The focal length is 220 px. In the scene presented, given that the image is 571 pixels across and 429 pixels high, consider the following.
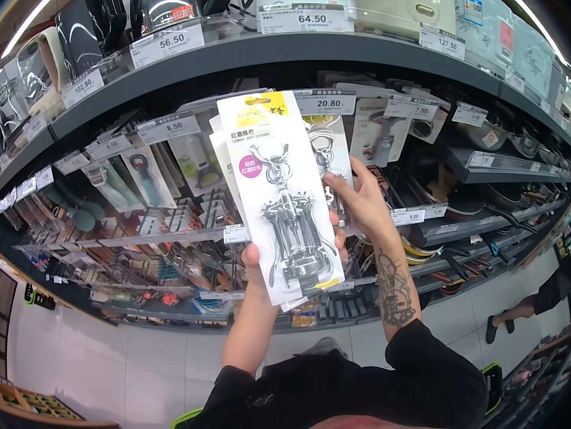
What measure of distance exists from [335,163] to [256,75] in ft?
1.244

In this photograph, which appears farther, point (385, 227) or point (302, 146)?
point (385, 227)

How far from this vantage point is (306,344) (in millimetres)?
936

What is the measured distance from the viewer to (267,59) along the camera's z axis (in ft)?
0.739

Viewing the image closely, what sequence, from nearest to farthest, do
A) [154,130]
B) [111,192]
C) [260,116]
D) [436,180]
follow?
[260,116], [154,130], [111,192], [436,180]

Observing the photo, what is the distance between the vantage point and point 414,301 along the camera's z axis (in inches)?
13.46

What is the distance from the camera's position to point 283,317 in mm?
1306

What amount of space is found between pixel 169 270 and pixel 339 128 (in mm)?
867

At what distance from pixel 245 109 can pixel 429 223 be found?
621mm

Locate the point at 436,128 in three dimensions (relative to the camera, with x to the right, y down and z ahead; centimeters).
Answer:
(38.8, -21.8, 43.5)

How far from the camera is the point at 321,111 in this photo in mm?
282

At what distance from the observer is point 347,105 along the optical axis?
10.89 inches

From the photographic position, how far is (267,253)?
229 mm

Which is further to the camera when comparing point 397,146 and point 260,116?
point 397,146

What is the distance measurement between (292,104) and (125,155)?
14.29 inches

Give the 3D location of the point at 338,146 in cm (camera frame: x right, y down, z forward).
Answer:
(8.6, -10.9, 33.8)

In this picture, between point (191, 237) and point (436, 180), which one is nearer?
point (191, 237)

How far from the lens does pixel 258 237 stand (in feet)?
0.741

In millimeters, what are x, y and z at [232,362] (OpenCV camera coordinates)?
(-94, 276, 336)

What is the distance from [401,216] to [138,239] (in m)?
0.651

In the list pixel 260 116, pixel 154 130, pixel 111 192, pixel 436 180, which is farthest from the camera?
pixel 436 180

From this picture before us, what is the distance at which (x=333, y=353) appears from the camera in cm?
63.2

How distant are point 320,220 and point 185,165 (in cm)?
32.1
